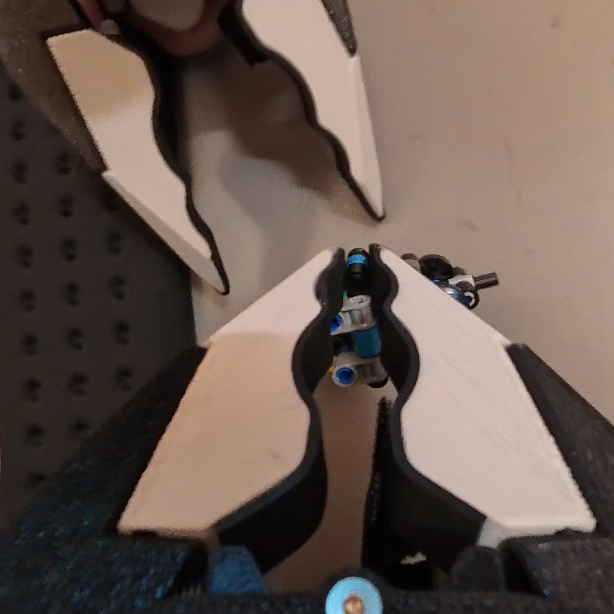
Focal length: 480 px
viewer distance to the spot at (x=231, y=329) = 102 mm
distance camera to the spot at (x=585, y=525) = 60 mm
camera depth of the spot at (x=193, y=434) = 79 mm
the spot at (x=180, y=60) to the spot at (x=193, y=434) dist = 234 mm
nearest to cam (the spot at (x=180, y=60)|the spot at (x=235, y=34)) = the spot at (x=235, y=34)
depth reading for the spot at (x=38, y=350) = 243 mm
